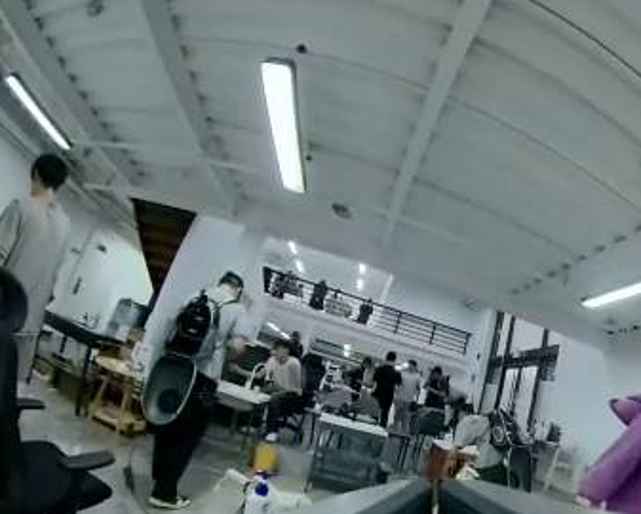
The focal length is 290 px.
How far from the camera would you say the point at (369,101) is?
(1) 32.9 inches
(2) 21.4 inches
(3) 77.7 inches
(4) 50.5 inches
(3)

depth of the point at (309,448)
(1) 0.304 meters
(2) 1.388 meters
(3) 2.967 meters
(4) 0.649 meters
(3)

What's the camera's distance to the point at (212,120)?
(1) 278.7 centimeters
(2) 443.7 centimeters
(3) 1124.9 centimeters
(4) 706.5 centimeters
(1)

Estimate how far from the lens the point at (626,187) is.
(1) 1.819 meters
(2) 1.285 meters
(2)

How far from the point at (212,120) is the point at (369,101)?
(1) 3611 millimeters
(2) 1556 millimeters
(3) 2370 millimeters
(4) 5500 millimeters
(2)

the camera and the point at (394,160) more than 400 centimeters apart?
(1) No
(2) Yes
(1)

